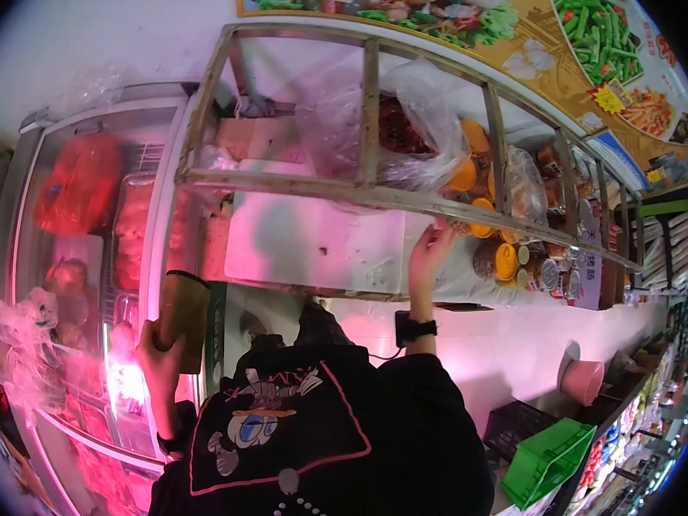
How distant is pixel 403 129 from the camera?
20.26 inches

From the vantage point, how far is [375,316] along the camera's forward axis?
4.030 feet

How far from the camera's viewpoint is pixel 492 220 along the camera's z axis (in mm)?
411

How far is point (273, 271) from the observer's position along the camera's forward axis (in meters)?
0.60

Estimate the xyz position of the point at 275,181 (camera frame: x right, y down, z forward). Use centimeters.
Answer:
(-9.4, -10.8, 35.1)

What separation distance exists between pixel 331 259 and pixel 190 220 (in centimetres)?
40.8

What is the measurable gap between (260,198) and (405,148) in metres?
0.35

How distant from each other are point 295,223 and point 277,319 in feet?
2.57

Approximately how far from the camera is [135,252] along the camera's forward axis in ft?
2.05

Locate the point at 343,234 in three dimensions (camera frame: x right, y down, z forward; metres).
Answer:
(-0.001, -0.056, 0.629)

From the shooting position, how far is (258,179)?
1.151 feet

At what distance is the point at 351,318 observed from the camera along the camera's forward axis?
1333 mm

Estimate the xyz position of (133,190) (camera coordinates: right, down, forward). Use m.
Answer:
(-0.679, -0.225, 0.641)

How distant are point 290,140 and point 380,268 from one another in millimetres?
382

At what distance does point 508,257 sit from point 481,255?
8.6cm

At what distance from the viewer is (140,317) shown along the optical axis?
1.436 feet

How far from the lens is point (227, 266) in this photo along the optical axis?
1.884 ft

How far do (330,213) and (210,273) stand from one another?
31.8 centimetres
